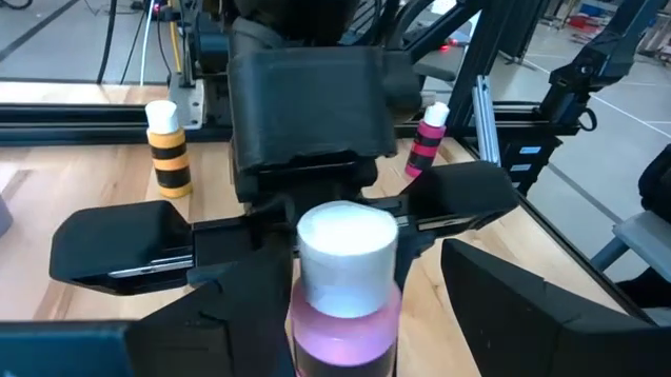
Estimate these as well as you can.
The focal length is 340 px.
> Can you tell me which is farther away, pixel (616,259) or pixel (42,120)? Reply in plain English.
Pixel (616,259) lies farther out.
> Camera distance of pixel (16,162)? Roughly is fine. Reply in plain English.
The depth is 37 cm.
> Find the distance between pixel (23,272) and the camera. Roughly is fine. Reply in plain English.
That's 28 cm.
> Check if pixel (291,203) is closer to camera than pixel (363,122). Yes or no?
No
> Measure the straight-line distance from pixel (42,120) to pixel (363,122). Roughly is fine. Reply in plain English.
About 50 cm.
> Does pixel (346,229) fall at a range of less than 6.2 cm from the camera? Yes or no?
No
